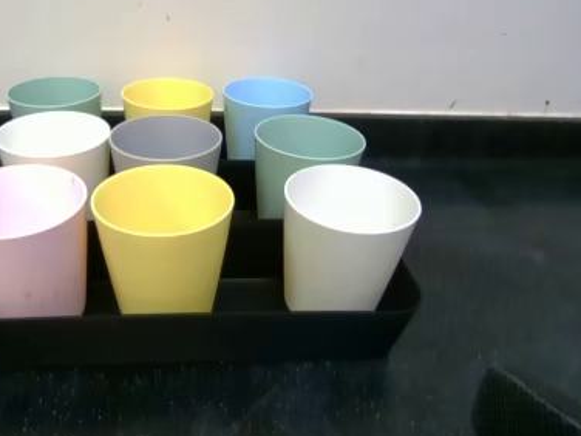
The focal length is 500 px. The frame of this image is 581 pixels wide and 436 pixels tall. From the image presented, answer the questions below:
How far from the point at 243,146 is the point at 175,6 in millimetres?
160

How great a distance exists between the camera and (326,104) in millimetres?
557

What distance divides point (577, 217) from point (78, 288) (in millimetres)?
462

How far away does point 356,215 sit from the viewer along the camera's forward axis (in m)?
0.335

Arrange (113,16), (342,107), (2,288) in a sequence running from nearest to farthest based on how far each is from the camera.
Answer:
1. (2,288)
2. (113,16)
3. (342,107)

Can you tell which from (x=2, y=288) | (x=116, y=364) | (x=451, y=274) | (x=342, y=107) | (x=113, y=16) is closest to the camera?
(x=2, y=288)

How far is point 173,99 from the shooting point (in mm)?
467

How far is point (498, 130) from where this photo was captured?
0.597 meters

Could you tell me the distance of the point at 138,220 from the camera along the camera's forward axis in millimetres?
305

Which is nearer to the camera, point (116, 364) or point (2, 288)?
point (2, 288)

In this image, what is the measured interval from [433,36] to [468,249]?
0.766 ft

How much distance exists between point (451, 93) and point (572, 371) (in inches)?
13.18

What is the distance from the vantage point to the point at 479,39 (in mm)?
552

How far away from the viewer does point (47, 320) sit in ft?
0.804

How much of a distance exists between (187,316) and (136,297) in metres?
0.031

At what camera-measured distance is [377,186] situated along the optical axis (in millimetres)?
332

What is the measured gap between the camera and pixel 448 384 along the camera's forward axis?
1.011 feet

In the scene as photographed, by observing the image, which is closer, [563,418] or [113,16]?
[563,418]

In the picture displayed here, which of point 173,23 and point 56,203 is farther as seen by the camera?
point 173,23

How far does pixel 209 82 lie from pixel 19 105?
197 millimetres

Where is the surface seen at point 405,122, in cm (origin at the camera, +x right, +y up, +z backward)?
(12.2, 10.3, -57.0)

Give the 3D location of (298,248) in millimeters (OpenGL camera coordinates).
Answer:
(4, -18, -294)

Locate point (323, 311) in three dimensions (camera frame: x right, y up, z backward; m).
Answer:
(0.019, -0.057, -0.309)
